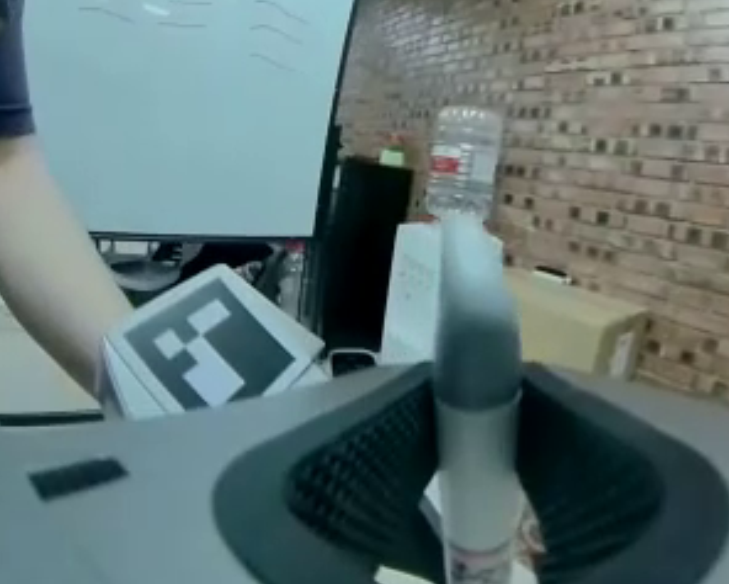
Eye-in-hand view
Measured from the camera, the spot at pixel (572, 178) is 105.3 centimeters away.
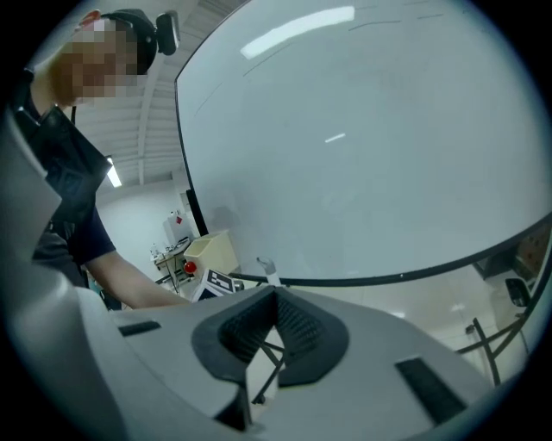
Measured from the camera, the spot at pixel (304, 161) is 20.2 centimeters away.
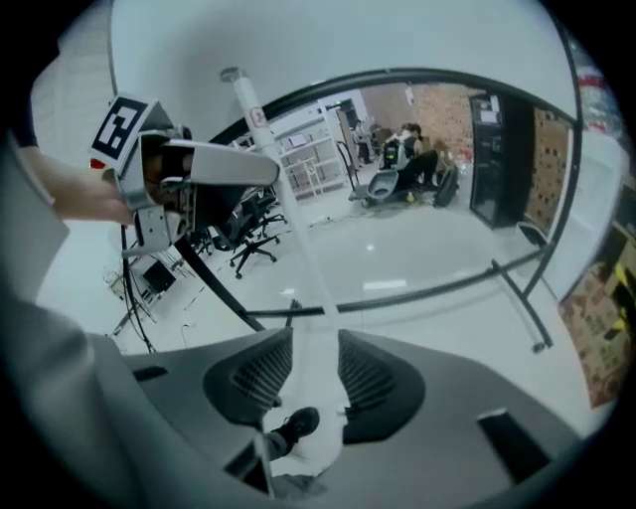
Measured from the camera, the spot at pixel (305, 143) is 260.8 centimeters away.
